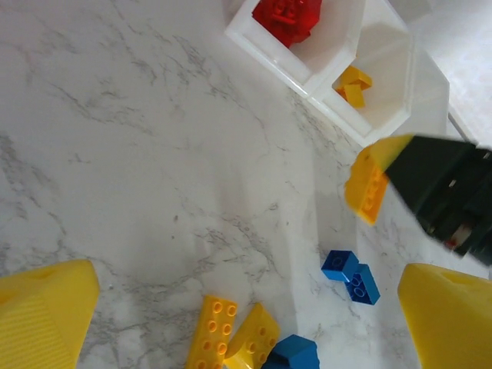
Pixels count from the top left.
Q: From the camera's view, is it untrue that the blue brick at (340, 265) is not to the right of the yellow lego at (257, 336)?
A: Yes
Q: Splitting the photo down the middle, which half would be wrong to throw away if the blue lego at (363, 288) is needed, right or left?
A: Right
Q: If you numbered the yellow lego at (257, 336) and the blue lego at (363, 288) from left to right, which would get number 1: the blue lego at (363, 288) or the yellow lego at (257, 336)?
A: The yellow lego
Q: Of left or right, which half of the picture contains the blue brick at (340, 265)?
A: Right
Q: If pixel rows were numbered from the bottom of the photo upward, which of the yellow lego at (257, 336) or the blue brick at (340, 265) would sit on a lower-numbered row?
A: The yellow lego
